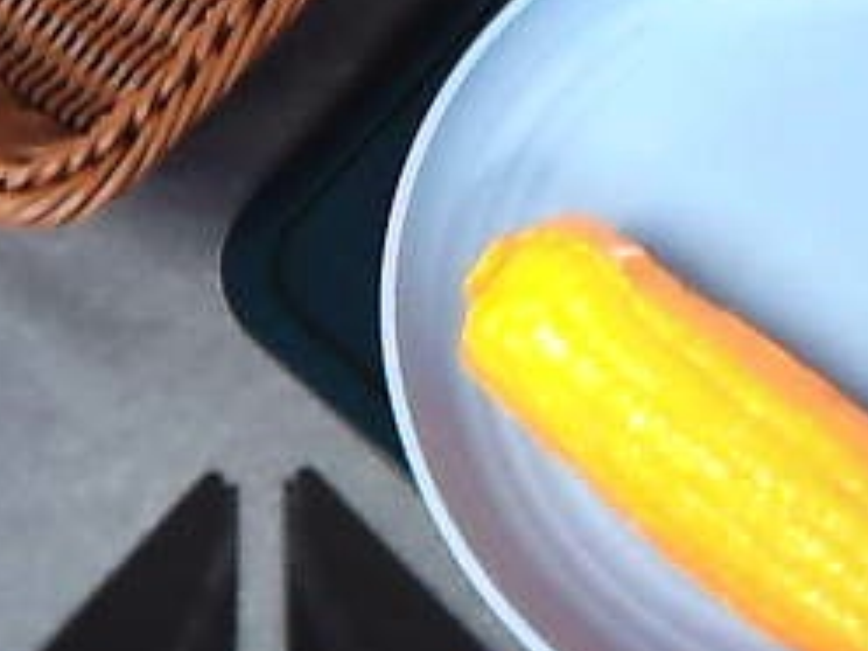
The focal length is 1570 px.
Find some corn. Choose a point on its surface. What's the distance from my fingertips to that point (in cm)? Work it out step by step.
Where the fingertips would meet: pixel (264, 517), depth ≈ 12.3 cm
Corn: pixel (796, 509), depth ≈ 29.0 cm
Ahead = object depth - fingertip depth = 29.0 - 12.3 = 16.7 cm
Right of the fingertips ≈ 9.9 cm
Down from the fingertips ≈ 3.8 cm
Straight-line distance = √(ahead² + right² + down²) = √(16.7² + 9.9² + 3.8²) = 19.8 cm
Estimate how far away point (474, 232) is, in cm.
35.4
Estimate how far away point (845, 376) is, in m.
0.34
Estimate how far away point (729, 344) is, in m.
0.31
